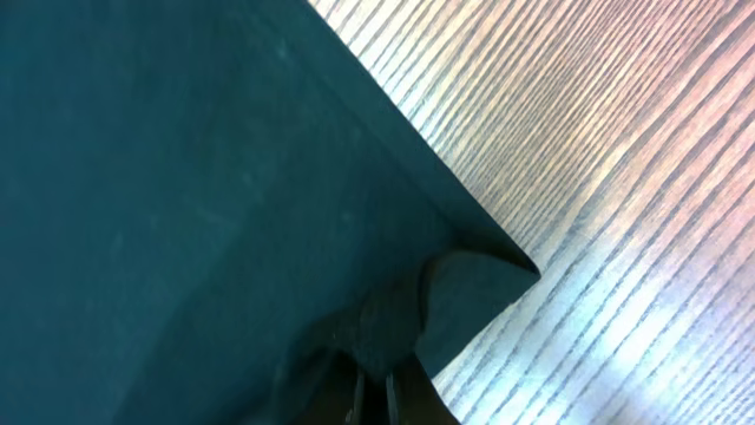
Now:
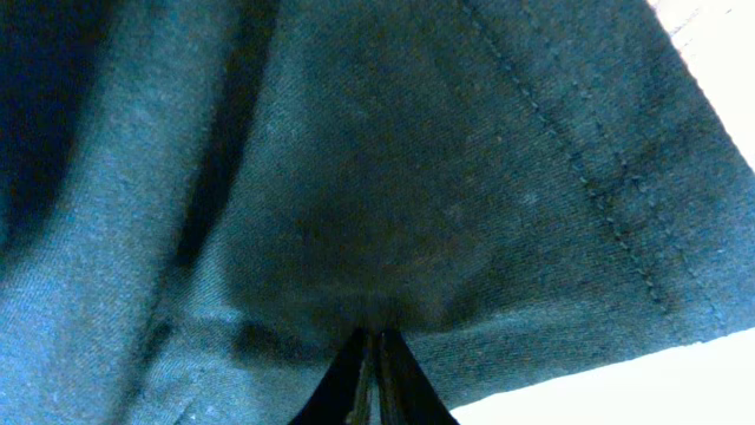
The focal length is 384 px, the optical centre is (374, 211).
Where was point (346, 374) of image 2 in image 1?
on the gripper
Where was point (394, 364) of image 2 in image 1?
on the gripper
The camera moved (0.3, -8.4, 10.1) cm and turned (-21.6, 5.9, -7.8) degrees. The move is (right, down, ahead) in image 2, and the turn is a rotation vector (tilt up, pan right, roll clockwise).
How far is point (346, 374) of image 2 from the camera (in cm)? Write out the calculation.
In image 1: it moves with the camera, so can't triangulate
Depth ≈ 6.9 cm
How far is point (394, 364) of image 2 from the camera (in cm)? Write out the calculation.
In image 1: it moves with the camera, so can't triangulate
Depth ≈ 7.2 cm
